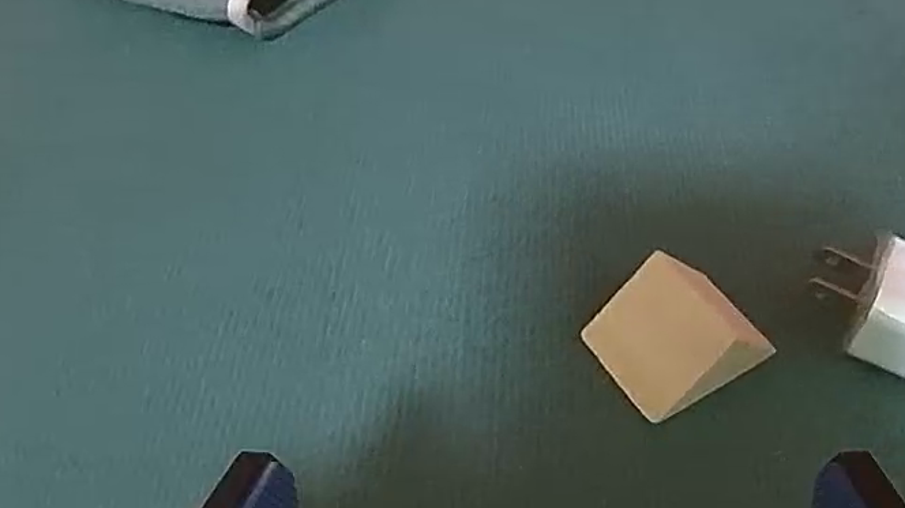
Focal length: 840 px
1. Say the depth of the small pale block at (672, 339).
18.6 centimetres, roughly.
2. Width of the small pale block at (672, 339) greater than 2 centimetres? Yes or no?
Yes.
